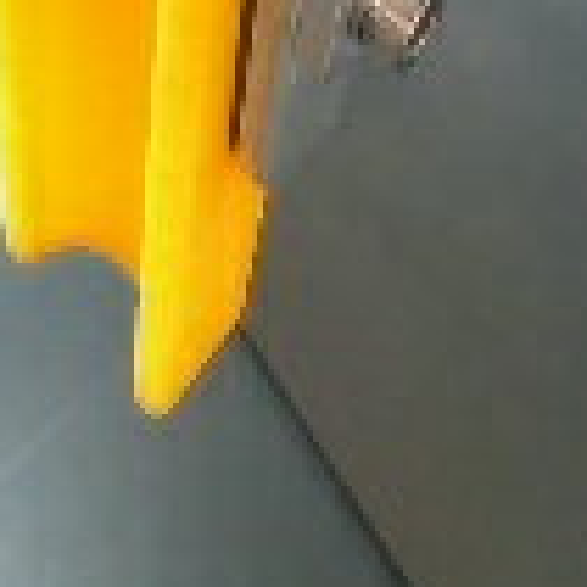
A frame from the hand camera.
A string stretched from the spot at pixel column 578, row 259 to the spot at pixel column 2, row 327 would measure 25.7 cm.
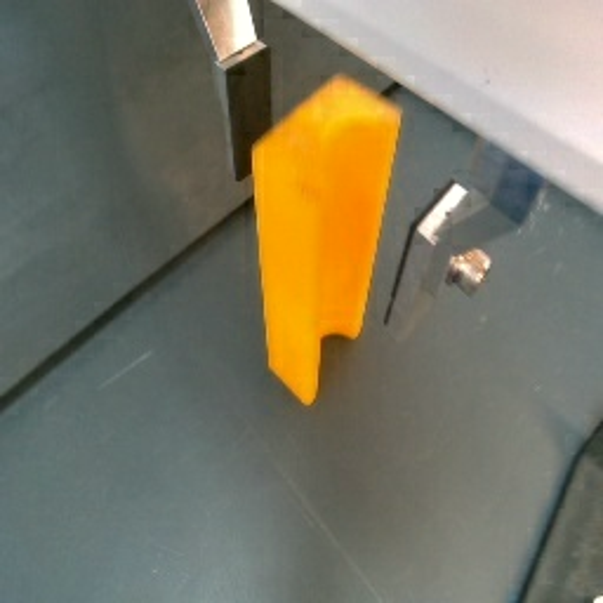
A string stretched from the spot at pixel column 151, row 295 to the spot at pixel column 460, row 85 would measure 19.1 cm.
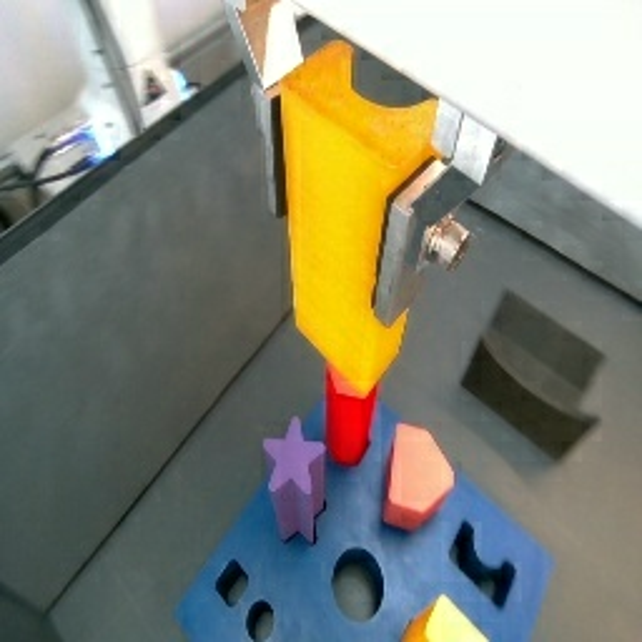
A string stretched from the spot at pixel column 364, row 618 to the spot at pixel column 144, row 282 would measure 32.6 cm.
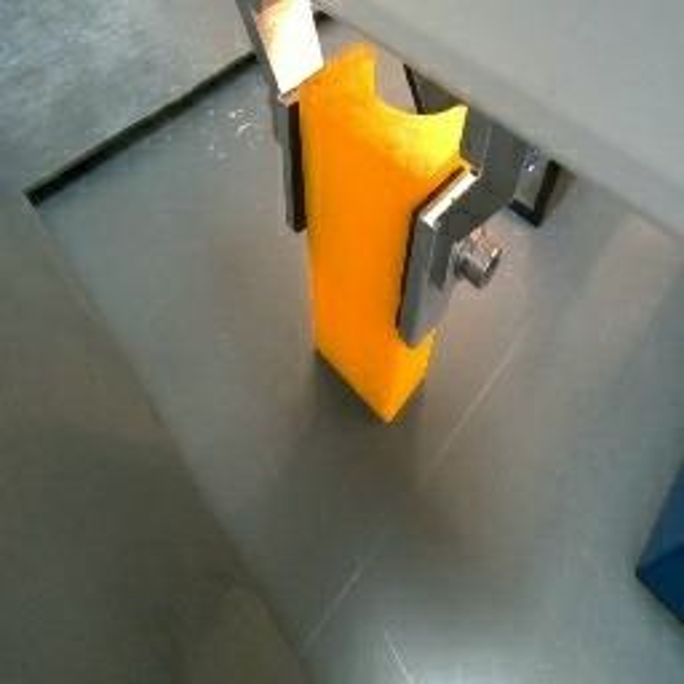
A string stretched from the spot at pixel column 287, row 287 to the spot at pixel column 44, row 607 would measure 14.9 cm.
